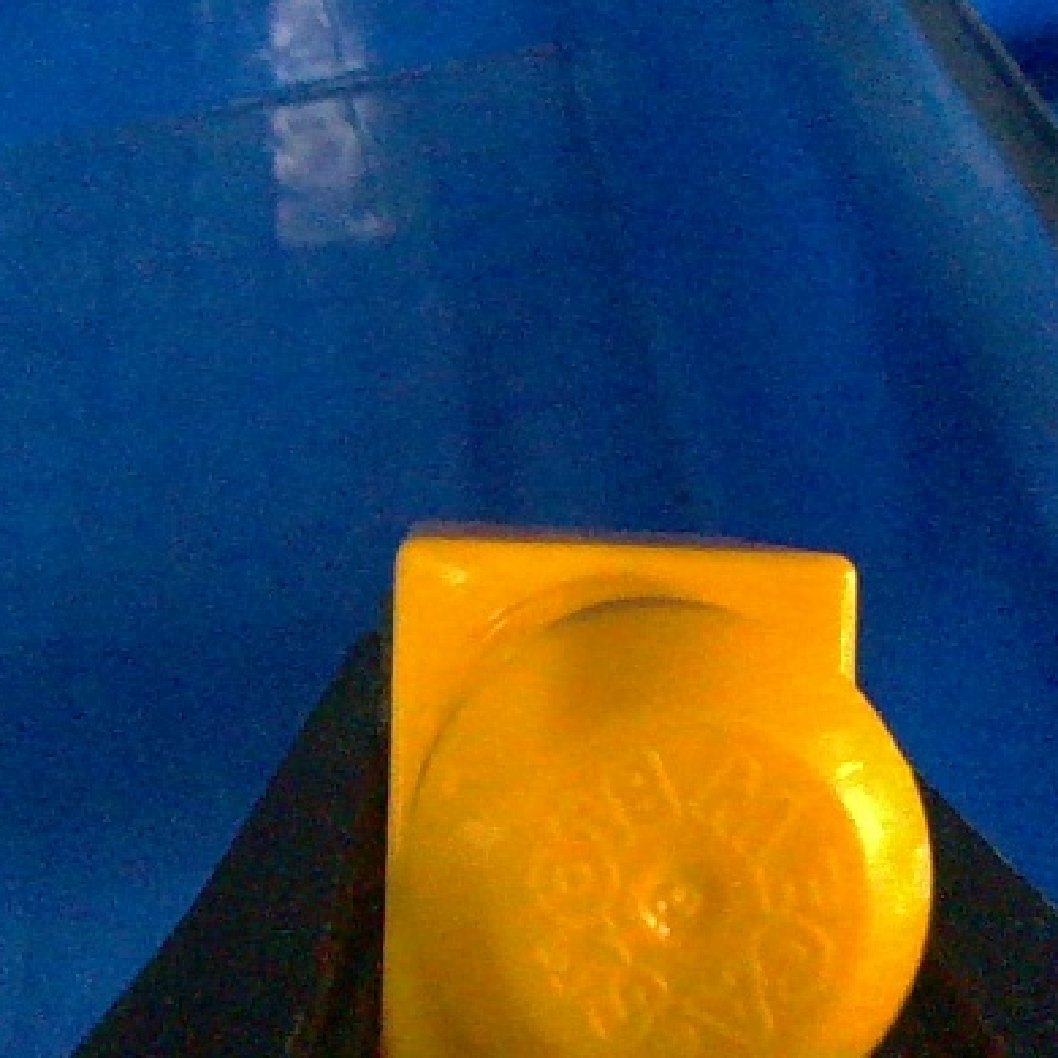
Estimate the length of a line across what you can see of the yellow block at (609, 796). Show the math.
Actual size ≈ 3.3 cm
Edge pixels: (391, 792), (920, 803)
Size in the image = √((920 − 391)² + (803 − 792)²) = 529 px
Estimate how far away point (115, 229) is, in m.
0.420
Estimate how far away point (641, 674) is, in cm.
6.4
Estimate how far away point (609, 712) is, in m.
0.063
